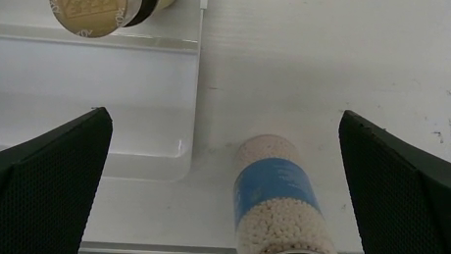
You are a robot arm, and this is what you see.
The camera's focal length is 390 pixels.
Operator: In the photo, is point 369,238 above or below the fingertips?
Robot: Point 369,238 appears below the fingertips in the photo.
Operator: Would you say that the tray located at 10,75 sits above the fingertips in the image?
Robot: Yes.
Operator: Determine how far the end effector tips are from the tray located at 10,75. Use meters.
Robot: Something like 0.227 m.
